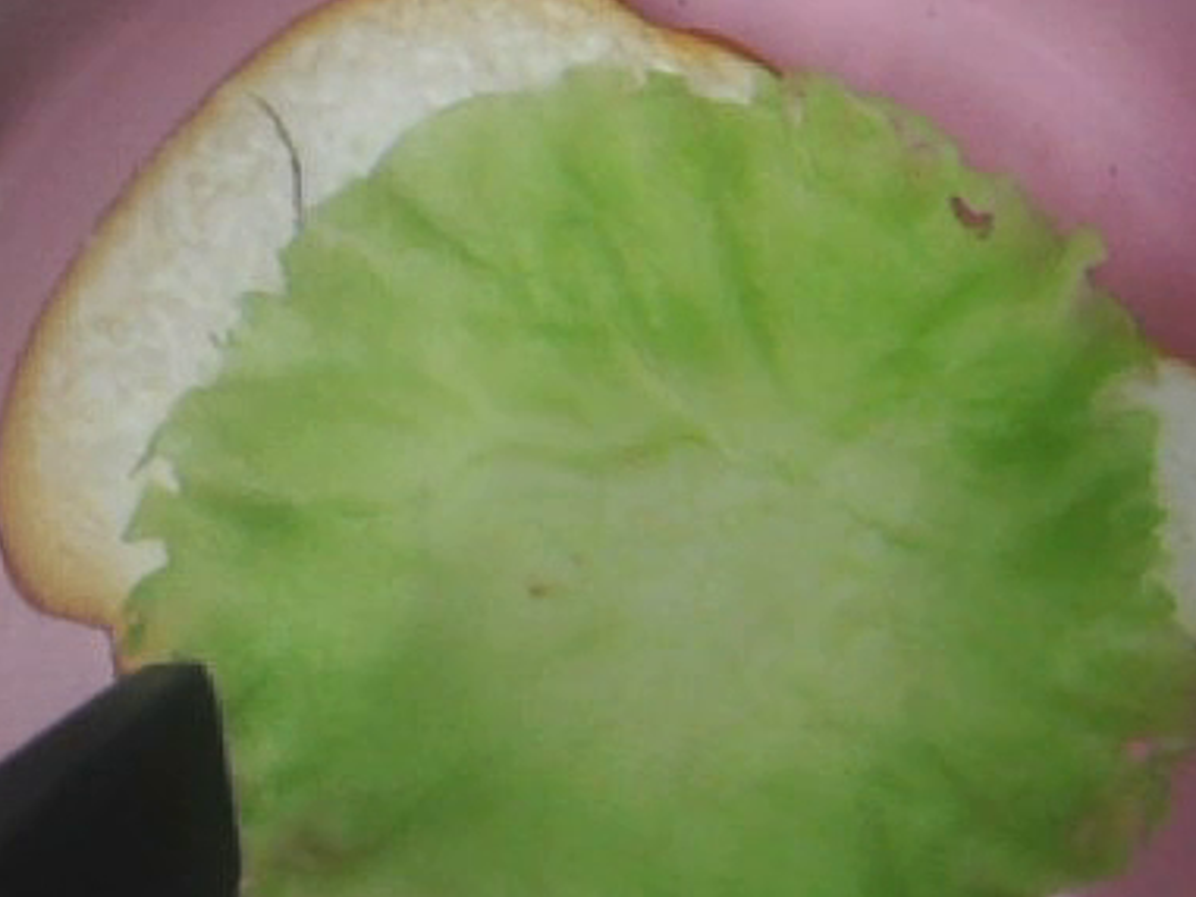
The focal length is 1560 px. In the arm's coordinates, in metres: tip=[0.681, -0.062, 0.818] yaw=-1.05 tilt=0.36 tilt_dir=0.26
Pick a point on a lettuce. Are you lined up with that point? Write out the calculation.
Lettuce: pixel (657, 522)
Going straight down, the gripper lands at: (734, 611)
Error right in the picture ~ -0.009 m
Error up in the picture ~ 0.010 m
Picture right, in the arm's axes = (cos(yaw), sin(yaw)) = (cos(-1.05), sin(-1.05)) = (0.498, -0.867)
Picture up, in the arm's axes = (-sin(yaw), cos(yaw)) = (0.867, 0.498)
Move = error right * picture right + error up * picture up = -0.009 * (0.498, -0.867) + 0.010 * (0.867, 0.498) = (0.004, 0.013) m
Goal = tip + move = (0.681, -0.062) + (0.004, 0.013) = (0.685, -0.049) m
Distance to move = sqrt(0.004**2 + 0.013**2) = 0.014 m
Lined up (within 0.02 m)? 0.014 < 0.02, so yes
